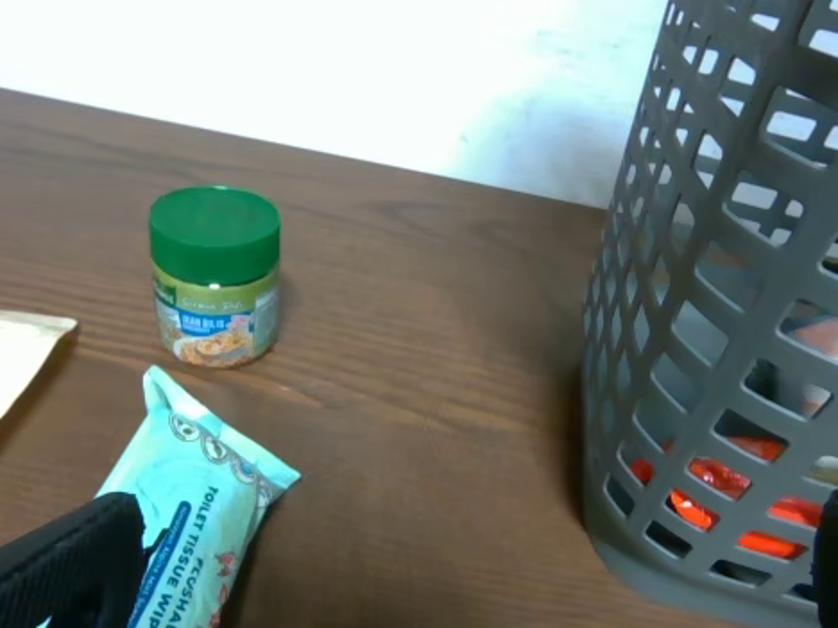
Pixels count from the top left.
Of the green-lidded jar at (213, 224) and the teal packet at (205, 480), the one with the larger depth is the green-lidded jar.
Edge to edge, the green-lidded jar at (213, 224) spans 6 cm.
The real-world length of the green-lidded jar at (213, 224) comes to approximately 10 cm.
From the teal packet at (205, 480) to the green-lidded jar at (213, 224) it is 13 cm.
